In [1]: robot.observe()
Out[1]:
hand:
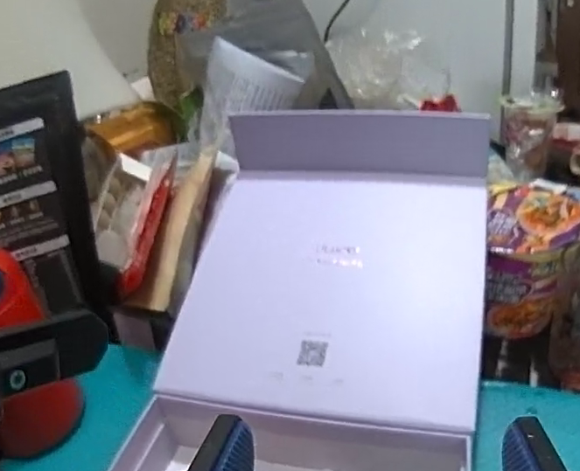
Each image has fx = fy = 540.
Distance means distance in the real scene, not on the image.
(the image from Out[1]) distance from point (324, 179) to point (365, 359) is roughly 18 cm
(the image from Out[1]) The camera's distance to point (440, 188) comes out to 43 cm.
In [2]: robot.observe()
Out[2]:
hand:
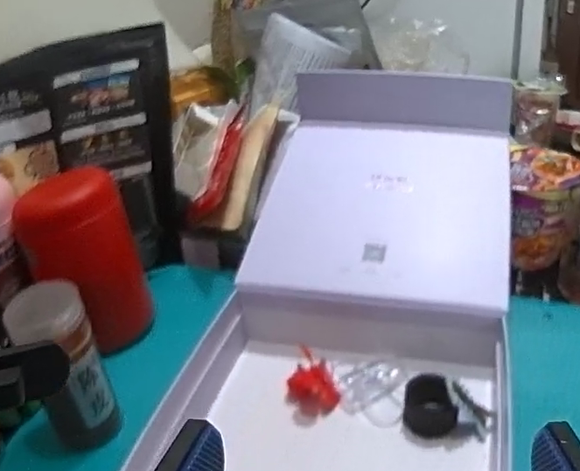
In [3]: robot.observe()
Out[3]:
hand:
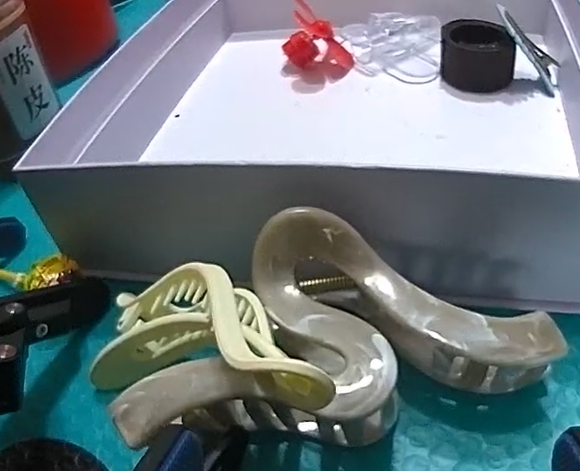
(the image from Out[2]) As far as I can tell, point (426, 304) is 40 cm from the camera.
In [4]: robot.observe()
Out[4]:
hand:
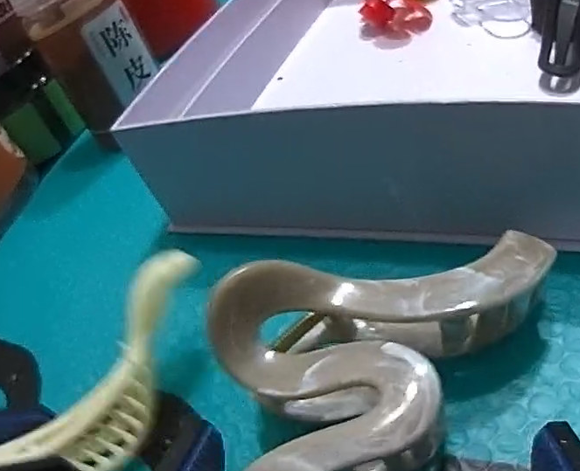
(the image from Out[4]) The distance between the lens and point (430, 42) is 27 cm.
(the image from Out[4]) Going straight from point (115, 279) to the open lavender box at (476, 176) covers 16 cm.
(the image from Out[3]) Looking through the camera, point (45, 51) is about 35 cm away.
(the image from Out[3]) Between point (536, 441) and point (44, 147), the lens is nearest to point (536, 441).
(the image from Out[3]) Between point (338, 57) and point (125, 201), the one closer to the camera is point (125, 201).
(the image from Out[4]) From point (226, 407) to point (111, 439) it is 4 cm.
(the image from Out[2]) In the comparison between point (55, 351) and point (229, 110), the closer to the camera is point (55, 351).
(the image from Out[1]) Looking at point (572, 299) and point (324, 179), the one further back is point (324, 179).
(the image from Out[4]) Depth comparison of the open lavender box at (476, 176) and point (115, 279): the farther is point (115, 279).
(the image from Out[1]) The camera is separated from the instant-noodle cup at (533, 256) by 40 cm.
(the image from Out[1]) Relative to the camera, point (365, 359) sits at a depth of 34 cm.
